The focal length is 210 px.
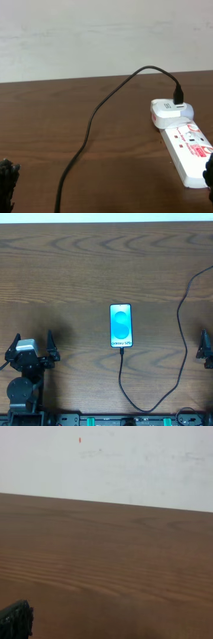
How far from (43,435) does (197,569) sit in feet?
1.64

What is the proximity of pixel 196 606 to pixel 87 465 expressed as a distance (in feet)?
1.47

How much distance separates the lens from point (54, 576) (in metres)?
0.36

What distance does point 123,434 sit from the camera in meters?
0.53

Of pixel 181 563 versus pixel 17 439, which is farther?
pixel 17 439

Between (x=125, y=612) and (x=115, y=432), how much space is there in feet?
1.41

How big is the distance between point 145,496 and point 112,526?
0.16 metres

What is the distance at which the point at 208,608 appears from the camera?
29.1cm

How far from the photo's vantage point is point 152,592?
320 mm

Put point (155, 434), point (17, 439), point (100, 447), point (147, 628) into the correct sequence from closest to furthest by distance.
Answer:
point (147, 628) < point (155, 434) < point (100, 447) < point (17, 439)

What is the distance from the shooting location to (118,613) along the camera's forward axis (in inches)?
11.40

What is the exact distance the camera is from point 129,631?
265 mm

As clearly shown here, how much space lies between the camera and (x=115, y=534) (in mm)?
474

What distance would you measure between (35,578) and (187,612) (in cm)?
24.1

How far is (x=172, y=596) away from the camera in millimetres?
313

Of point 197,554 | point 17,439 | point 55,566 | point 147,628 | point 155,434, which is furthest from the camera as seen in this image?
point 17,439

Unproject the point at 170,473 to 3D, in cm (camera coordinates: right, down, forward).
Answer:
(16.8, -15.6, 54.8)

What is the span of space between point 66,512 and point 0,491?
10.12 inches

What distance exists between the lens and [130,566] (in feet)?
1.23

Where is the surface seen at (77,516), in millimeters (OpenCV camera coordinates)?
(-72, -40, 548)

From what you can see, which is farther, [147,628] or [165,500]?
[165,500]

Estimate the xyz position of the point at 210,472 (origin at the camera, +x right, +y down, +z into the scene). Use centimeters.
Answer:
(26.8, -15.6, 52.5)
